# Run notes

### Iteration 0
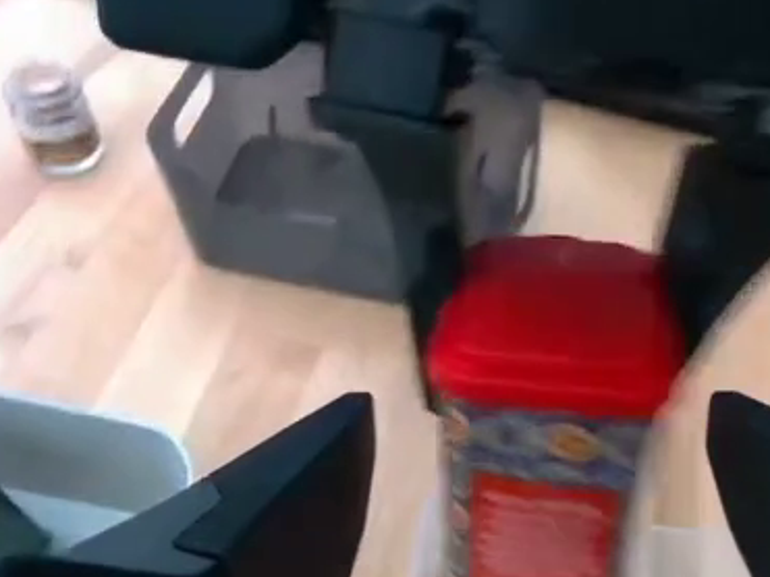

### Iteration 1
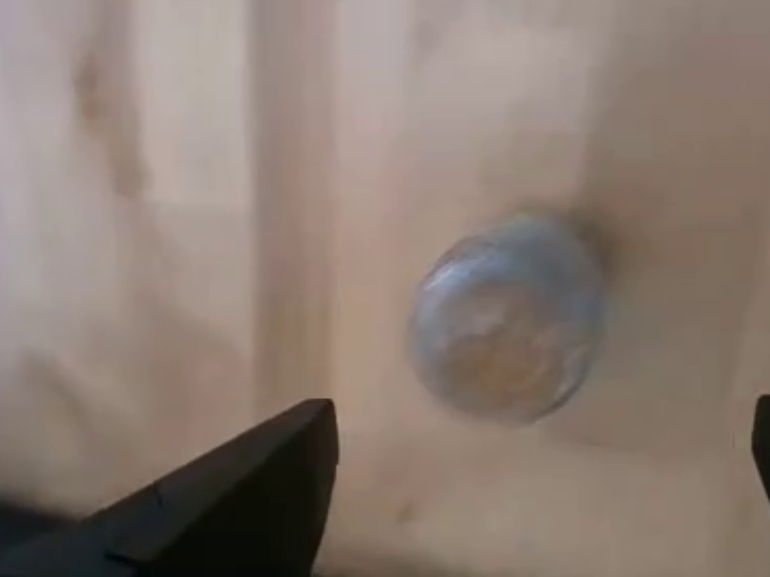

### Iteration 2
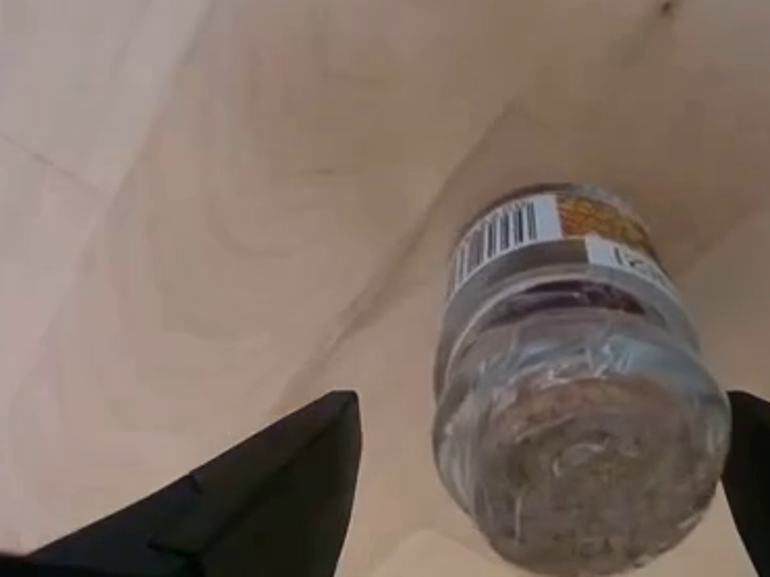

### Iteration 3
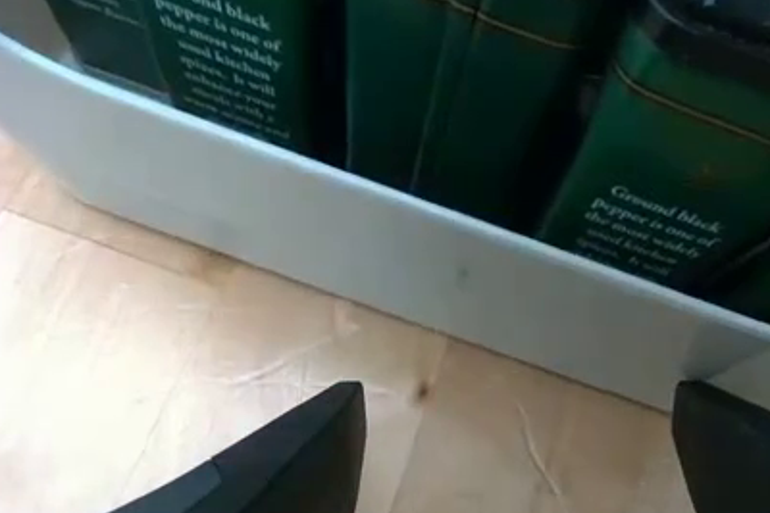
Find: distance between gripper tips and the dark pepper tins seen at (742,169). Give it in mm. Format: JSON {"result_mm": 55}
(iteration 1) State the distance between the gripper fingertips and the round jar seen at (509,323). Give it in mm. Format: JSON {"result_mm": 25}
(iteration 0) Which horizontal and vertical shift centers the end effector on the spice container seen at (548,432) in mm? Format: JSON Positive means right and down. {"right_mm": 3, "down_mm": 7}
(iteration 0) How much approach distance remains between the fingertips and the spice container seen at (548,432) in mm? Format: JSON {"result_mm": 11}
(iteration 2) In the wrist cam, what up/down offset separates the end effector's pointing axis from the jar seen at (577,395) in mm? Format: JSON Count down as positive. {"down_mm": -21}
